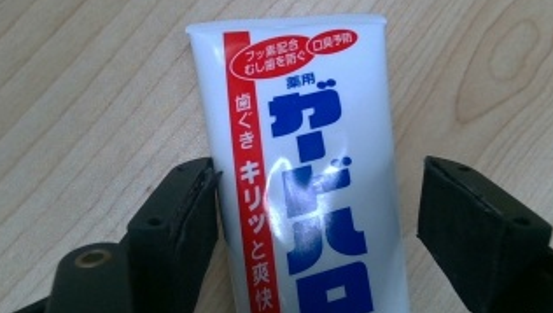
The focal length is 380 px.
Input: Give a pixel on the white toothpaste tube, and its distance along the optical axis in millimetres.
Output: (319, 242), 93 millimeters
